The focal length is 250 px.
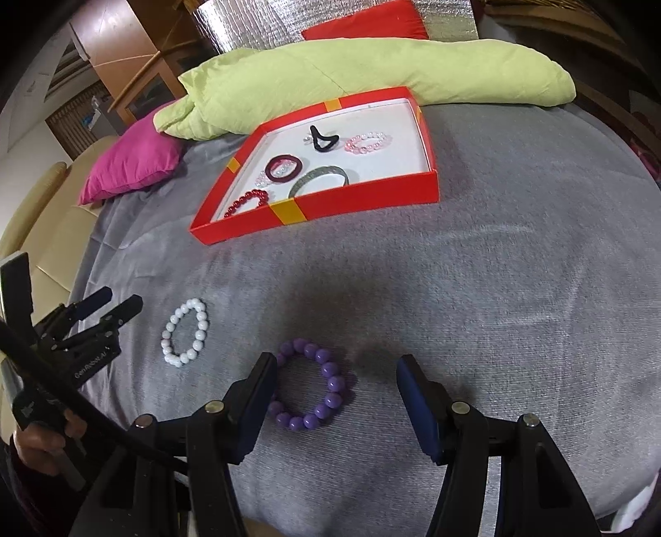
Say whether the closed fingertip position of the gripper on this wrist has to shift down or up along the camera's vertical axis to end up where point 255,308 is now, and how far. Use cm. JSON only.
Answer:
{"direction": "up", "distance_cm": 2.3}

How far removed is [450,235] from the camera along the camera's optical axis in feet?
0.54

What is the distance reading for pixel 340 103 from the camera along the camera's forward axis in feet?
1.07

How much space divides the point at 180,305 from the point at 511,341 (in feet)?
0.93

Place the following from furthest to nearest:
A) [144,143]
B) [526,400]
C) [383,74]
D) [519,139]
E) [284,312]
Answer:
[144,143], [383,74], [519,139], [284,312], [526,400]

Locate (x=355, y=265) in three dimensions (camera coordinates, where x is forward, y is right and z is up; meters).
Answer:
(0.178, 0.014, 0.018)

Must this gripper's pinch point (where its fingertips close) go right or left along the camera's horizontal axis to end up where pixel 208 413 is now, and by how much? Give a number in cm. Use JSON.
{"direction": "left", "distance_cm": 4.3}

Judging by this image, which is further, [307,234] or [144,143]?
[144,143]

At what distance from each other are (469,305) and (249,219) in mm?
200

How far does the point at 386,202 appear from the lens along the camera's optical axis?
193 millimetres

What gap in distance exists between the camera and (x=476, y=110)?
0.843ft

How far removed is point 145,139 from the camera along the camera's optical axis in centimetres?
43.3

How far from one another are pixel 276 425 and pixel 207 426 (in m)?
0.09

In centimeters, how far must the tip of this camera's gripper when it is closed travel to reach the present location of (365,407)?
3.2

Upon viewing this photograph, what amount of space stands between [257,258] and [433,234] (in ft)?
0.49

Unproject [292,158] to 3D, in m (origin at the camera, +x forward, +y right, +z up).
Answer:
(0.278, -0.053, 0.163)

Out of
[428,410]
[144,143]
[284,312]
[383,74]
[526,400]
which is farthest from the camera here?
[144,143]

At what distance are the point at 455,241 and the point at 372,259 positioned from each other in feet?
0.20

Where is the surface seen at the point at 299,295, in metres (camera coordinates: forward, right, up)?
(0.182, -0.025, -0.003)

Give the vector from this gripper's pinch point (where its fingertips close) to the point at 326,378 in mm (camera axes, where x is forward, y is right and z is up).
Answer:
(12, -6, -14)

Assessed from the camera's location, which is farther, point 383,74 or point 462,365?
point 383,74

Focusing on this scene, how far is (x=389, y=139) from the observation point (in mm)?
247

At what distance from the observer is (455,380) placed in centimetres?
12.0

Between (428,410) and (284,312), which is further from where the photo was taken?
(284,312)

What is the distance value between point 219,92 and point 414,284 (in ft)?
1.62

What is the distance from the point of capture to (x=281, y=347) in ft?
0.52

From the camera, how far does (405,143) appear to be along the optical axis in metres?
0.24
